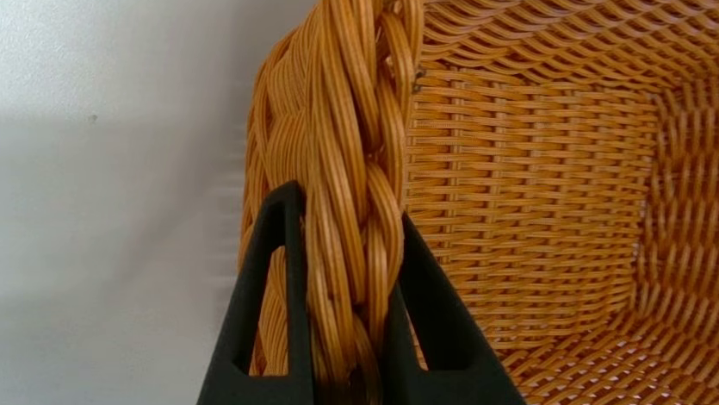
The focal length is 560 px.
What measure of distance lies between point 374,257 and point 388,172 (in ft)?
0.043

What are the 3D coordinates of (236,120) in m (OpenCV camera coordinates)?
(-0.042, -0.027, 0.184)

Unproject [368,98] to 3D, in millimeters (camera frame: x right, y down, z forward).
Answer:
(1, -16, 85)

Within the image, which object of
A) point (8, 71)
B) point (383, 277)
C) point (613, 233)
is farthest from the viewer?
point (613, 233)

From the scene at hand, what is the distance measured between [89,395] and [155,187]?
71mm

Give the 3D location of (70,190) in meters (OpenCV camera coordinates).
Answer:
(-0.087, -0.004, 0.157)

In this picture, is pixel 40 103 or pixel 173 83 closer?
pixel 40 103

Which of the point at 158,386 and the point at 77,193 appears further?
the point at 158,386

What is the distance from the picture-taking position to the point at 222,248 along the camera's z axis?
18.8 cm

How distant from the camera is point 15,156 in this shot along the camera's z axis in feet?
0.483

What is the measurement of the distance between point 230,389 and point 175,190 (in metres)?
0.115

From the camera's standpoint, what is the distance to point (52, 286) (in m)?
0.158

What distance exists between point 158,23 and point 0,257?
8.4cm

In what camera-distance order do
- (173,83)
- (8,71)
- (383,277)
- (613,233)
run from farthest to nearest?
1. (613,233)
2. (173,83)
3. (8,71)
4. (383,277)

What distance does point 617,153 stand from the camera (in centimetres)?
24.5

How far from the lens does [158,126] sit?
16.9 cm

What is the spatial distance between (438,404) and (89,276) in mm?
131

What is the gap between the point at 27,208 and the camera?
151mm

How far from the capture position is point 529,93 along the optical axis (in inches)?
8.60

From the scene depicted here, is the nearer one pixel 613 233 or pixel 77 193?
pixel 77 193

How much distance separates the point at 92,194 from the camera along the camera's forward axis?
6.34 inches

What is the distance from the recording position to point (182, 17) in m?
0.169
